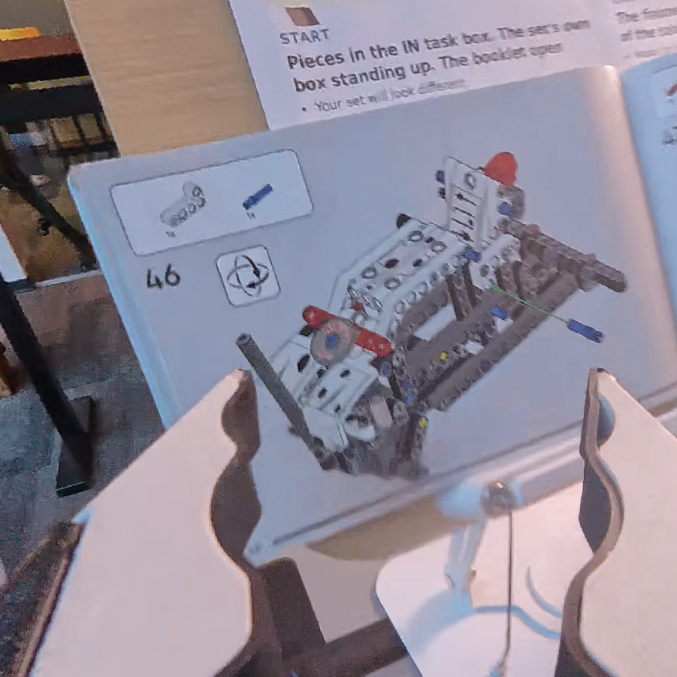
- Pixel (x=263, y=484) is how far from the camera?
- Around 19.6cm
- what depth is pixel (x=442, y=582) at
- Around 36.3cm
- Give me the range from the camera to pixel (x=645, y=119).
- Around 23.7cm
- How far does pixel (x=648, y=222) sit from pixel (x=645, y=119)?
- Around 4.0cm
